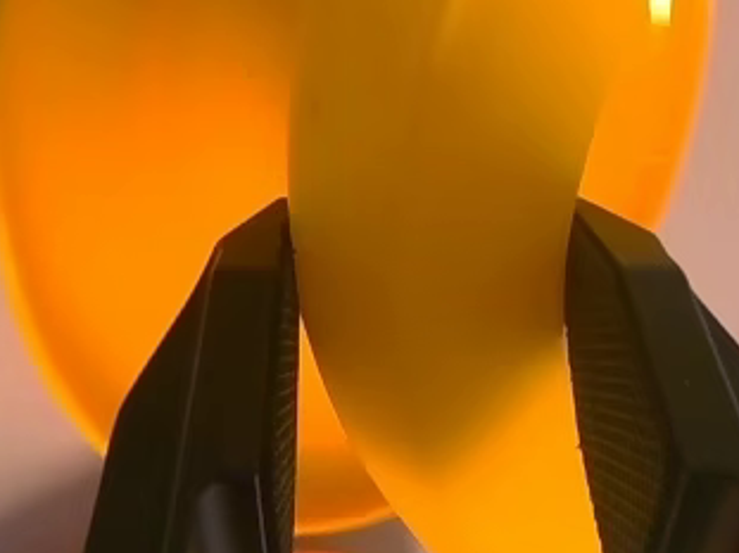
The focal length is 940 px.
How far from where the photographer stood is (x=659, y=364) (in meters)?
0.093

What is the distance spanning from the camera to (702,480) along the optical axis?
83 mm

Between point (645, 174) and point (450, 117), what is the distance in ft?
0.588

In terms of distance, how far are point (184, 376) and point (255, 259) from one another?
0.067ft

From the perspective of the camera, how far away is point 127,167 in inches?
6.49

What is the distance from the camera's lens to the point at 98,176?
162 mm

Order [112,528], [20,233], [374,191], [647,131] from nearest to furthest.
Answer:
[112,528], [374,191], [20,233], [647,131]

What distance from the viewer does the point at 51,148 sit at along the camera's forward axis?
155 millimetres

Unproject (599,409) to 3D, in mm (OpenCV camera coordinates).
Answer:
(26, 15, 109)

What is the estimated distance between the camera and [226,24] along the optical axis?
166mm

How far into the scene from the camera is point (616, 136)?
0.816ft

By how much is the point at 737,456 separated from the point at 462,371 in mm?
36

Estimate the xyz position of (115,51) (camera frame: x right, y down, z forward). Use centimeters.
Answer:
(-4.3, -3.8, 15.5)

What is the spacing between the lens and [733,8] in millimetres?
271

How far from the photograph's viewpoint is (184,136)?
0.558 feet

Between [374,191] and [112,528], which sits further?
[374,191]

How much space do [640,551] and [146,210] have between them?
109 mm

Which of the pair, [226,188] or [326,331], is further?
[226,188]

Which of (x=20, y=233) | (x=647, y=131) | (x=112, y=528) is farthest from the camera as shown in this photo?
(x=647, y=131)

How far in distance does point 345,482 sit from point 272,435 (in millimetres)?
133

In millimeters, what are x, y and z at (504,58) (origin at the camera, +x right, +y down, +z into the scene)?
(14, -22, 95)
